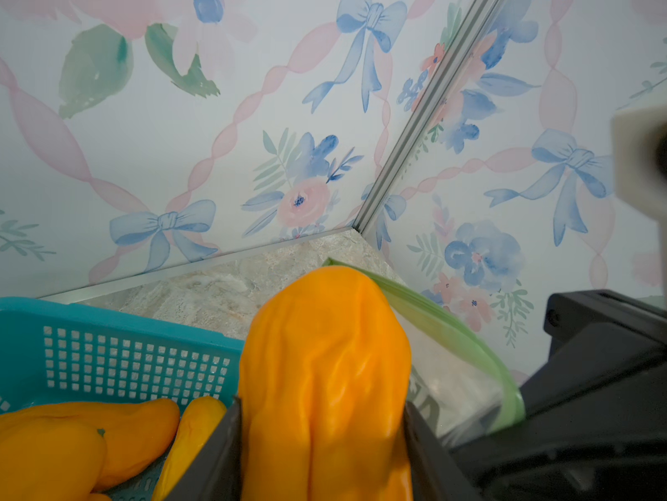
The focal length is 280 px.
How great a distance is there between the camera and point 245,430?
8.0 cm

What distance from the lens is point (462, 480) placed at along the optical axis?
6.2 centimetres

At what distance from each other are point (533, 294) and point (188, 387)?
2.038ft

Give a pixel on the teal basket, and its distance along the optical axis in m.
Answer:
(101,317), 0.249 m

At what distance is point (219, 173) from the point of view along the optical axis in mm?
411

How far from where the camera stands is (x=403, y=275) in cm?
76.2

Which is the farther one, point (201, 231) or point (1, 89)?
point (201, 231)

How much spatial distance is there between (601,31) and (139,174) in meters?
0.699

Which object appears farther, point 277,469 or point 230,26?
point 230,26

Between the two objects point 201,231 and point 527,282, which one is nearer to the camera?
point 201,231

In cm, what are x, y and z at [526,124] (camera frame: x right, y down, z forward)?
(35.3, -21.6, 53.2)

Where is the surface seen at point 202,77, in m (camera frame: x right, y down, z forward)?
(-0.150, -0.184, 0.316)

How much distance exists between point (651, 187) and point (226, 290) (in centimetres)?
46.9

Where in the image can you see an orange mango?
[323,368]

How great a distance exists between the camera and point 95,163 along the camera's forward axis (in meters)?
0.298

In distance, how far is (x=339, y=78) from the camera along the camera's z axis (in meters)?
0.444

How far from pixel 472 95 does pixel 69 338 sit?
0.721 m

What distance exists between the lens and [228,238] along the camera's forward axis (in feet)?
1.679

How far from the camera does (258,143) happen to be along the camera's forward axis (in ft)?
1.390
